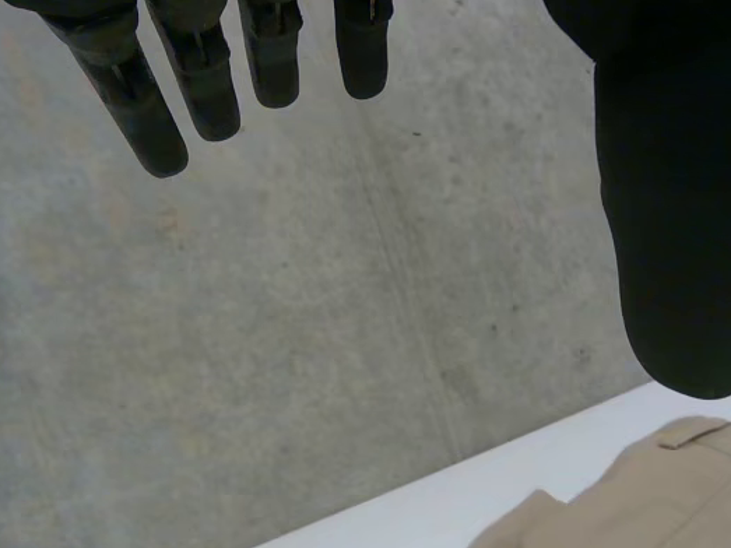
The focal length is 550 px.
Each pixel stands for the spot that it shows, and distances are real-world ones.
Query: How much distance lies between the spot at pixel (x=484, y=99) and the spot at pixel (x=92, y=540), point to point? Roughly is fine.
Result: roughly 0.73 meters
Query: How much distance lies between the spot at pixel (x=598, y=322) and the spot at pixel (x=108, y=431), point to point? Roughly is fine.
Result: roughly 0.65 meters
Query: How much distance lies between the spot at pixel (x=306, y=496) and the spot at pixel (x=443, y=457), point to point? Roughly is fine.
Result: roughly 0.18 meters
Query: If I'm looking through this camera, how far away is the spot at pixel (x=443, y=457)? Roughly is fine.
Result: roughly 0.71 meters
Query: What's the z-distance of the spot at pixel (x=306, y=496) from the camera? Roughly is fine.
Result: roughly 0.68 meters
